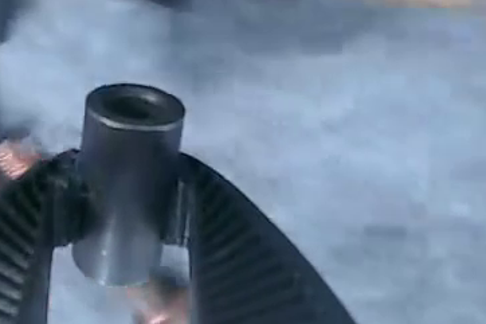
The span of the short dark grey metal sleeve @ <132, 123> along its longest direction is 40 millimetres.
For the short dark grey metal sleeve @ <132, 123>, the width is 18 millimetres.
